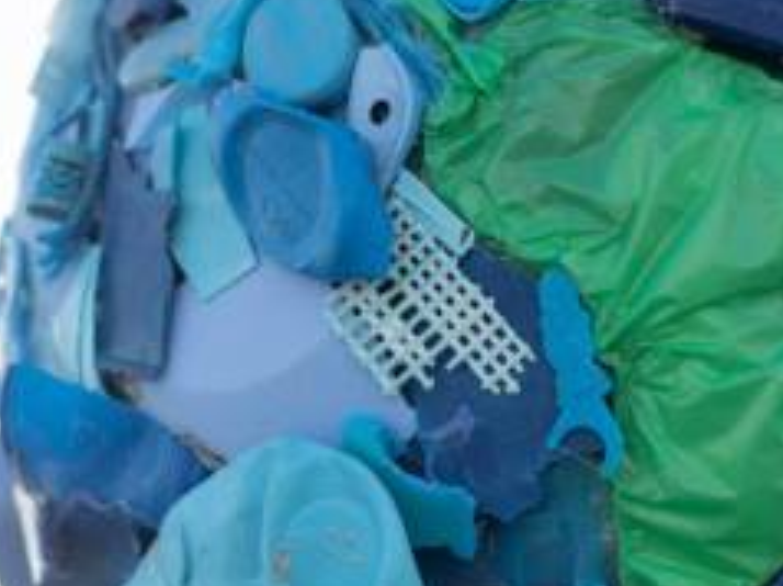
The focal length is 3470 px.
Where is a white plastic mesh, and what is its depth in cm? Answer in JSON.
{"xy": [426, 317], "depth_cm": 119.7}
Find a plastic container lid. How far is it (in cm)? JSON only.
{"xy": [304, 189], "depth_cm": 119.8}
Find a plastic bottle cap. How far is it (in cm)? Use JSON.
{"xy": [301, 44], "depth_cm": 121.8}
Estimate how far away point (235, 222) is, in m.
1.23
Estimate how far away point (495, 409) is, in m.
1.19
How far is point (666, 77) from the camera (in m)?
1.20
